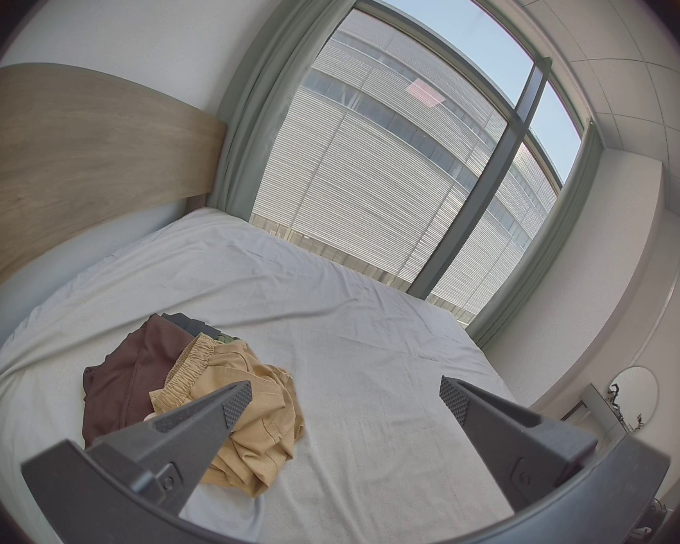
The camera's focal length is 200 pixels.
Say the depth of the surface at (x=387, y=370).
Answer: about 61.4 centimetres
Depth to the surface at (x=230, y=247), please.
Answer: about 79.4 centimetres
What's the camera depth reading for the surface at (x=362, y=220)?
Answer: about 133.6 centimetres
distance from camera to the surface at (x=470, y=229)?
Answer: about 130.3 centimetres
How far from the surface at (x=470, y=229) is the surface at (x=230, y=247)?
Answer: about 151.8 centimetres
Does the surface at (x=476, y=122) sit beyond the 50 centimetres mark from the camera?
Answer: yep
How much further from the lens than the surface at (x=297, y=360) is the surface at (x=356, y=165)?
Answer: about 69.3 centimetres
